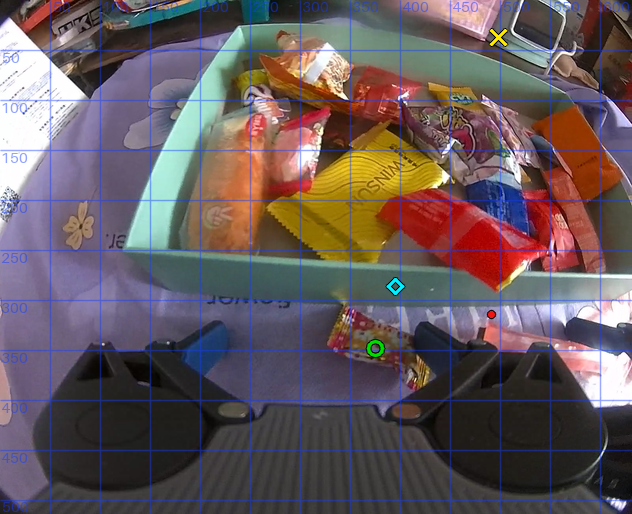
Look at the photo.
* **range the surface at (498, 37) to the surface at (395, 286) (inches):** 21.3
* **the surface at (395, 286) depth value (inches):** 5.1
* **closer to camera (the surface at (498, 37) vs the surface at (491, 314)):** surface at (491, 314)
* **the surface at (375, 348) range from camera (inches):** 5.7
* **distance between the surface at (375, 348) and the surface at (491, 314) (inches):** 3.3
